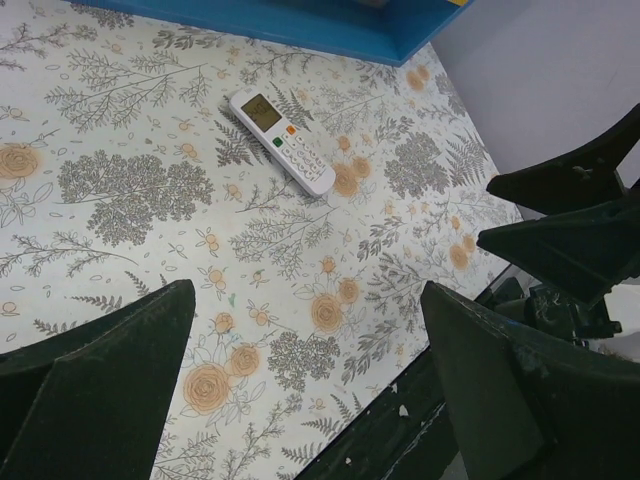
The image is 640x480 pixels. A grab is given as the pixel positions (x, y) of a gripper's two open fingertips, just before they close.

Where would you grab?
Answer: [[253, 164], [290, 117]]

